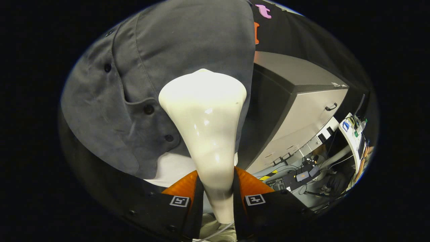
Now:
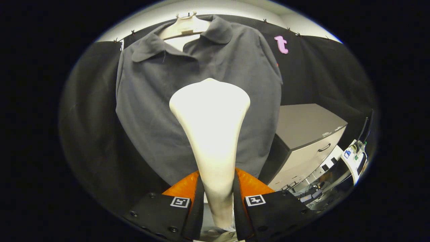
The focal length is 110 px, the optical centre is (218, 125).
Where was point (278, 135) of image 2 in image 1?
[258, 65]
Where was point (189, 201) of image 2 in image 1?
on the gripper
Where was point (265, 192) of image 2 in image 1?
on the gripper
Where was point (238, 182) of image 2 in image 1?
on the gripper
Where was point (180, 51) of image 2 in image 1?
out of view
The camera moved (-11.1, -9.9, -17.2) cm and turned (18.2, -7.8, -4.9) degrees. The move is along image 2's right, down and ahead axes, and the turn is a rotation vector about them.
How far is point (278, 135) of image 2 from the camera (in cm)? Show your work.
Same point in image 1: (258, 65)
Lens distortion: too large to triangulate
Estimated depth ~ 34.0 cm
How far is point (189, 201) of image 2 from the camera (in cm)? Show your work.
Same point in image 1: it moves with the camera, so can't triangulate
Estimated depth ~ 6.2 cm
